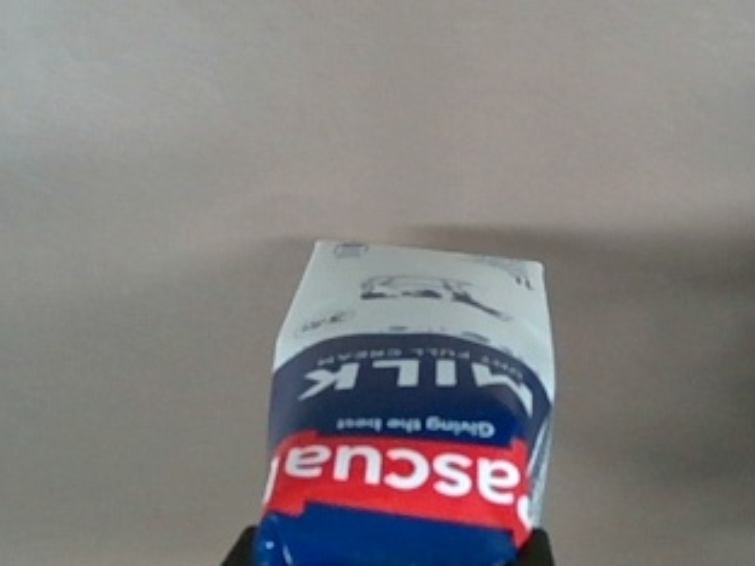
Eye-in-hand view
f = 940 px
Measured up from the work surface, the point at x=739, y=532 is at 0.0 centimetres.
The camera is 35.2 centimetres above the work surface.
